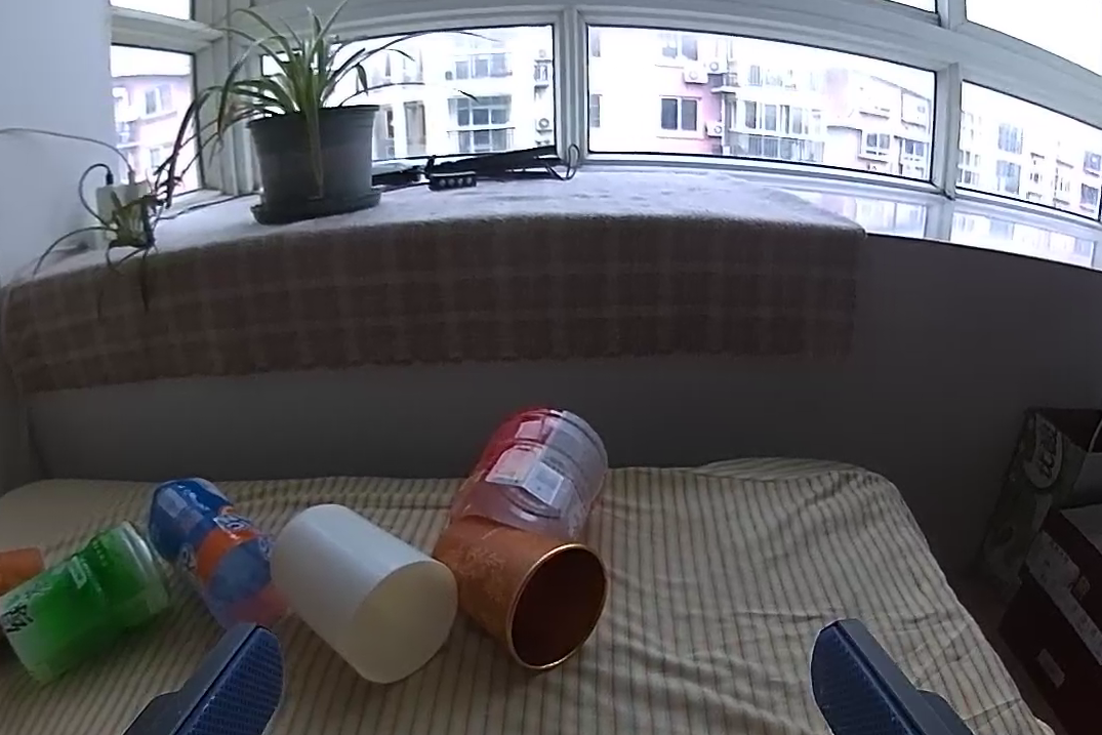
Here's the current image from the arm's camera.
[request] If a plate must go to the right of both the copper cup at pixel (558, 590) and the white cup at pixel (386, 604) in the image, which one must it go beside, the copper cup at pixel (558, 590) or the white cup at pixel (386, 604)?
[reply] The copper cup
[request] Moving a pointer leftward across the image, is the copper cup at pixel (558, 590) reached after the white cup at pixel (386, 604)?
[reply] No
